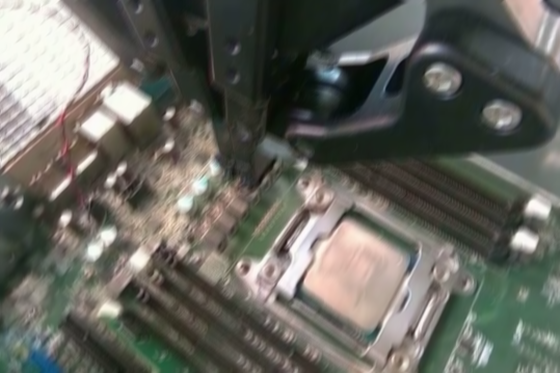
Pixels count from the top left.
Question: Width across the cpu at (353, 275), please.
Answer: My estimate is 4.4 cm.

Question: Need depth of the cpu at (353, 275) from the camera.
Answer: Its depth is about 19.6 cm.

